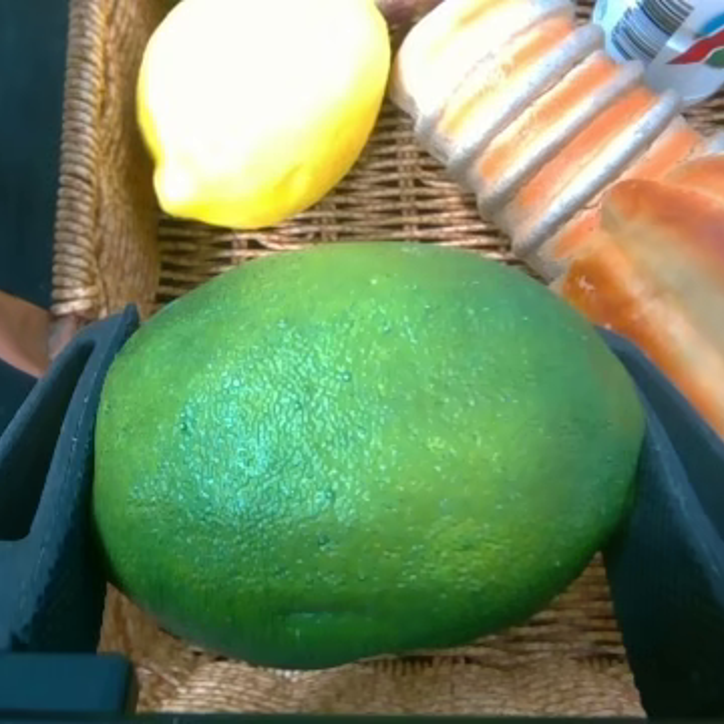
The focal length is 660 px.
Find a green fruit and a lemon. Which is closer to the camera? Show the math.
Green fruit: pixel (371, 423), depth ≈ 7.8 cm
Lemon: pixel (264, 69), depth ≈ 16.8 cm
Comparison: 7.8 < 16.8
Closer to the camera: green fruit
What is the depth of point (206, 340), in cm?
8.8
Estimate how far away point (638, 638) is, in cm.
9.2
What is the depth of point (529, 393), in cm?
8.3
